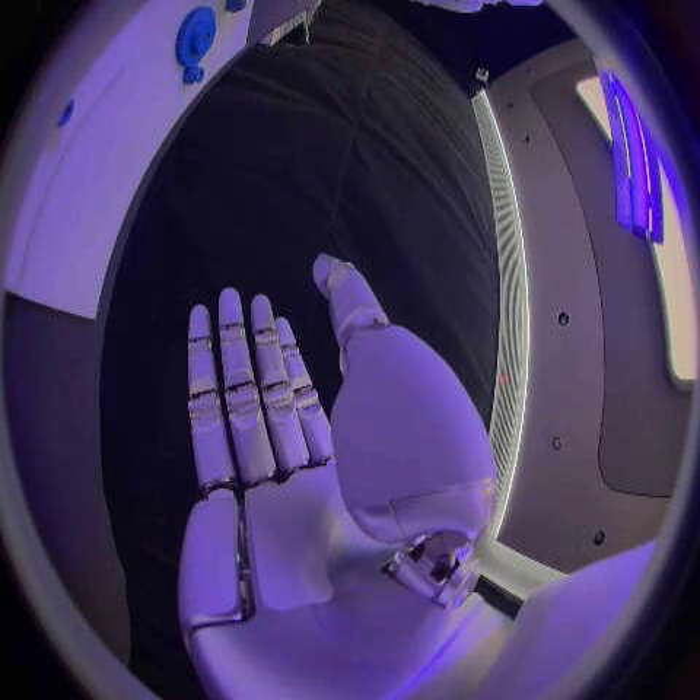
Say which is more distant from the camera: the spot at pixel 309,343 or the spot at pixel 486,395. The spot at pixel 486,395 is deeper.
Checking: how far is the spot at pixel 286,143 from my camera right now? Around 497 mm.
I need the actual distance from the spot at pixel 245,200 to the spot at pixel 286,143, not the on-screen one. approx 228 mm
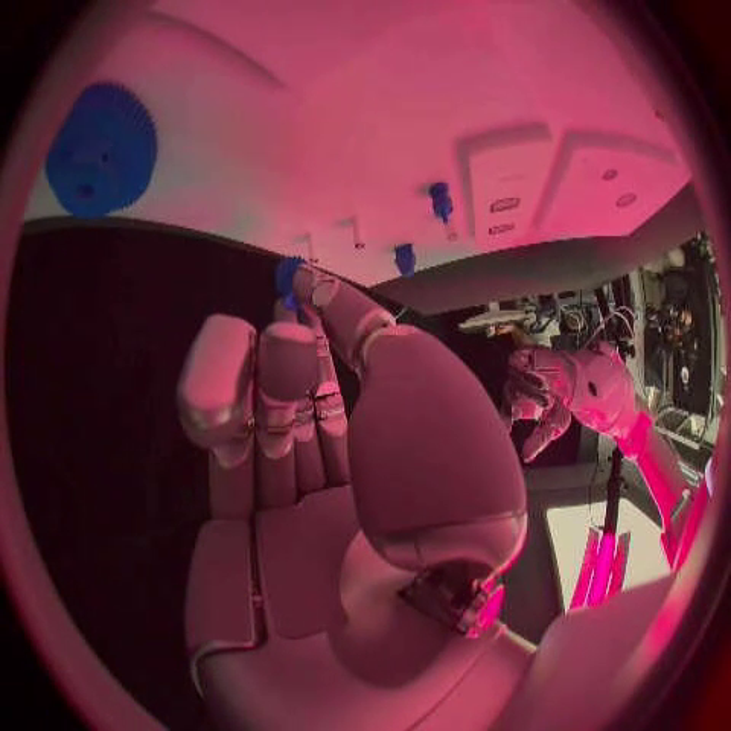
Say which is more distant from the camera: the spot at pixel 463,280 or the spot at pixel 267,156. The spot at pixel 463,280 is deeper.
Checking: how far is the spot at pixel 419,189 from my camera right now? Around 114 mm.
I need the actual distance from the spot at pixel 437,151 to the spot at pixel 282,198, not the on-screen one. approx 93 mm
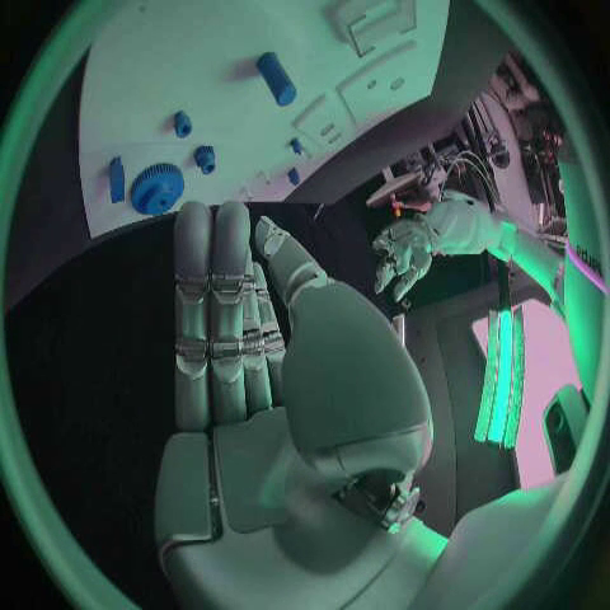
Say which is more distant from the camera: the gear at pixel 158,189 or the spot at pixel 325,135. The spot at pixel 325,135 is deeper.
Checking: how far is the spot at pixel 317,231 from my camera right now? Around 1203 mm.
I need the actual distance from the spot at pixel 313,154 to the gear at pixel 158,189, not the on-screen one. approx 253 mm
